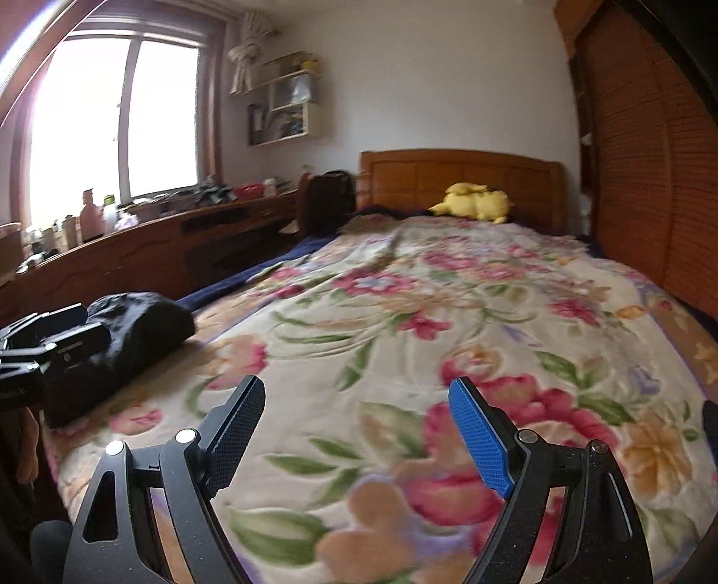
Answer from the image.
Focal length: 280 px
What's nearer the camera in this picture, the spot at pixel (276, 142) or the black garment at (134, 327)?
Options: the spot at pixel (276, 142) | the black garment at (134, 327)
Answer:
the black garment at (134, 327)
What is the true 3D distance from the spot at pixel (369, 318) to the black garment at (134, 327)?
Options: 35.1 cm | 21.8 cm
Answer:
35.1 cm
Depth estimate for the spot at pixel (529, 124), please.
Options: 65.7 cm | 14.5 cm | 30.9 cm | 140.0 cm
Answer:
140.0 cm
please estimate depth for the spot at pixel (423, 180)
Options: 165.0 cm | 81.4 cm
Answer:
165.0 cm
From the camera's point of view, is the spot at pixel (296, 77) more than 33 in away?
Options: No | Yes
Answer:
Yes
